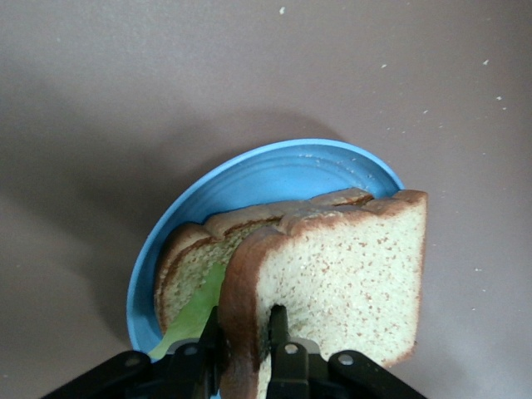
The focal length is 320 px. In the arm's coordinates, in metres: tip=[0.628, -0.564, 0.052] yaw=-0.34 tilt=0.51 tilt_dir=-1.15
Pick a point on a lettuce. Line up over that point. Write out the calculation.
Lettuce: at (189, 323)
Where the gripper would land: (220, 262)
Offset right in the picture: about -0.029 m
Offset up in the picture: about 0.004 m
Picture right, in the arm's axes = (cos(yaw), sin(yaw)) = (cos(-0.34), sin(-0.34)) = (0.943, -0.333)
Picture up, in the arm's axes = (-sin(yaw), cos(yaw)) = (0.333, 0.943)
Move = offset right * picture right + offset up * picture up = -0.029 * (0.943, -0.333) + 0.004 * (0.333, 0.943) = (-0.026, 0.013) m
New position = tip + move = (0.628, -0.564) + (-0.026, 0.013) = (0.602, -0.551) m
Distance to move = sqrt((-0.026)^2 + 0.013^2) = 0.029 m
Already lined up (within 0.02 m)? 0.029 >= 0.02, so no
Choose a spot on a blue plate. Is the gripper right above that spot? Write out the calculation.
Blue plate: at (293, 169)
Where the gripper would land: (220, 262)
Offset right in the picture: about 0.049 m
Offset up in the picture: about 0.059 m
Picture right, in the arm's axes = (cos(yaw), sin(yaw)) = (cos(-0.34), sin(-0.34)) = (0.943, -0.333)
Picture up, in the arm's axes = (-sin(yaw), cos(yaw)) = (0.333, 0.943)
Move = offset right * picture right + offset up * picture up = 0.049 * (0.943, -0.333) + 0.059 * (0.333, 0.943) = (0.066, 0.039) m
New position = tip + move = (0.628, -0.564) + (0.066, 0.039) = (0.694, -0.525) m
Distance to move = sqrt(0.066^2 + 0.039^2) = 0.077 m
Lined up (within 0.02 m)? 0.077 >= 0.02, so no
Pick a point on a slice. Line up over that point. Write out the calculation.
Slice: at (342, 266)
Where the gripper would land: (220, 262)
Offset right in the picture: about 0.051 m
Offset up in the picture: about 0.024 m
Picture right, in the arm's axes = (cos(yaw), sin(yaw)) = (cos(-0.34), sin(-0.34)) = (0.943, -0.333)
Picture up, in the arm's axes = (-sin(yaw), cos(yaw)) = (0.333, 0.943)
Move = offset right * picture right + offset up * picture up = 0.051 * (0.943, -0.333) + 0.024 * (0.333, 0.943) = (0.056, 0.006) m
New position = tip + move = (0.628, -0.564) + (0.056, 0.006) = (0.684, -0.558) m
Distance to move = sqrt(0.056^2 + 0.006^2) = 0.056 m
Already lined up (within 0.02 m)? 0.056 >= 0.02, so no
